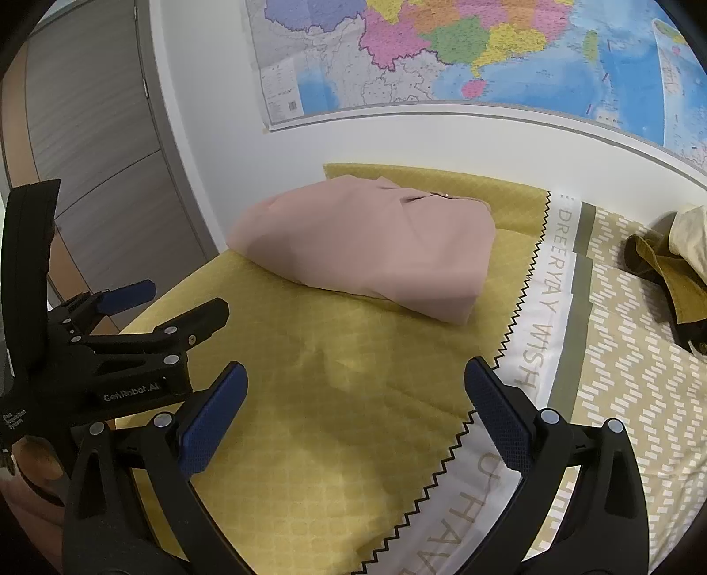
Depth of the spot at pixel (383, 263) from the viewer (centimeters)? Around 22.5 cm.
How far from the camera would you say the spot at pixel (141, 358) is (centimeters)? Maybe 7.5 cm.
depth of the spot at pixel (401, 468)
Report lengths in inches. Depth: 5.2 in.
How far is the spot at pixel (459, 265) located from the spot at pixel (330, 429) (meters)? About 0.152 m.
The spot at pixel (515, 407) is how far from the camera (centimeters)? Somewhere near 7.0 cm.
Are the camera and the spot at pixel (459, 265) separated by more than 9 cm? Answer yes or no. Yes.
